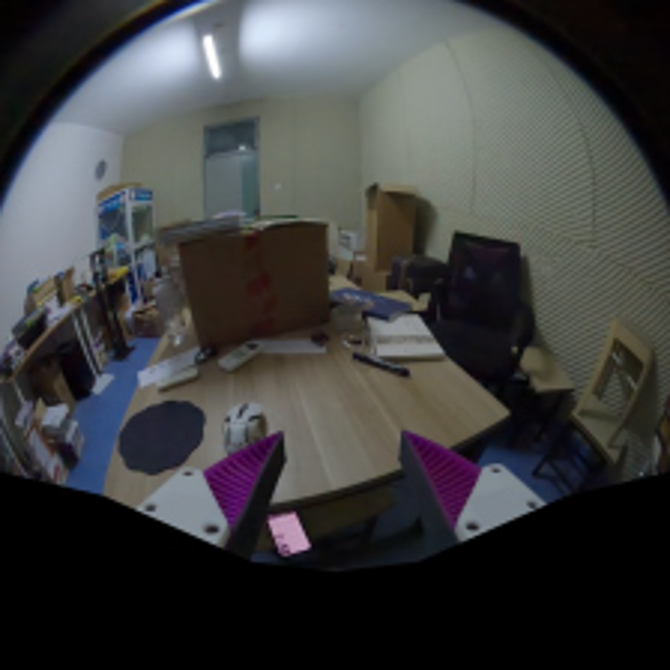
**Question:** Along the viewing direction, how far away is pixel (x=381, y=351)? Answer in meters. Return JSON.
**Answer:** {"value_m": 0.642}

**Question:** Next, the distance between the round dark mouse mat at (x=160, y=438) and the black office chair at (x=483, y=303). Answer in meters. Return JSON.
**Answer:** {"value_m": 1.627}

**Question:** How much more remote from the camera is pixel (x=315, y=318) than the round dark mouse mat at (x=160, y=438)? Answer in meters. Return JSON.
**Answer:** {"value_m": 0.415}

